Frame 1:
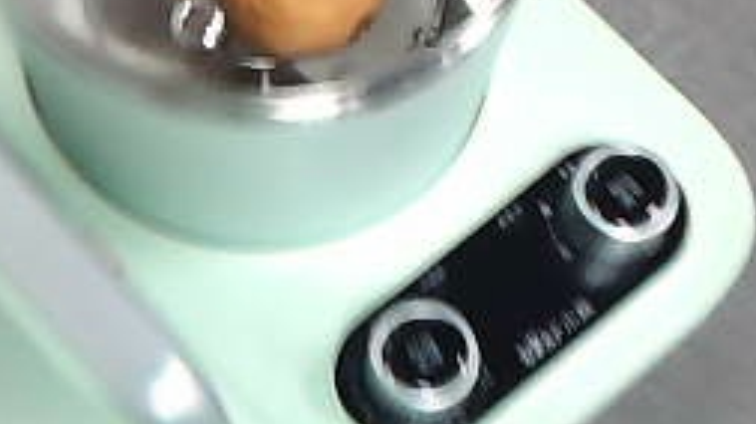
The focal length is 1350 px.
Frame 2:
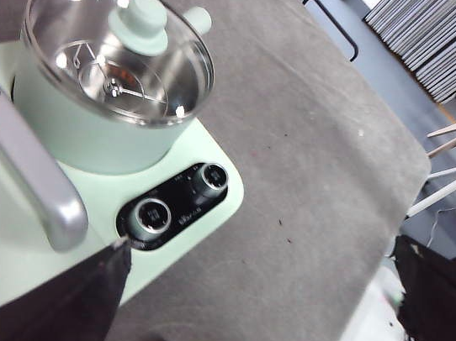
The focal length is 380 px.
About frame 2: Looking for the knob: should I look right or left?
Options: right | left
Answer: left
